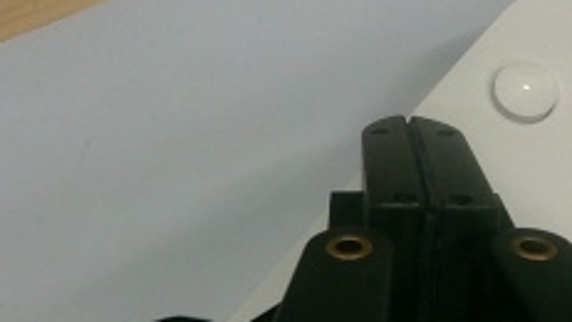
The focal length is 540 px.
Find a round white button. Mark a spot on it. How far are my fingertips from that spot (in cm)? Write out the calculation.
Where the fingertips would meet: pixel (417, 200), depth ≈ 11.2 cm
Round white button: pixel (523, 82), depth ≈ 12.4 cm
Forward = object depth − fingertip depth = 12.4 − 11.2 = 1.2 cm
Right of the fingertips ≈ 2.6 cm
Down from the fingertips ≈ -2.7 cm
Distance = √(forward² + right² + down²) = √(1.2² + 2.6² + (-2.7)²) = 3.9 cm
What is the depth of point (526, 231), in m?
0.078
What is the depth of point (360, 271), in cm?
7.0
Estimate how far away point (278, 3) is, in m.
0.170
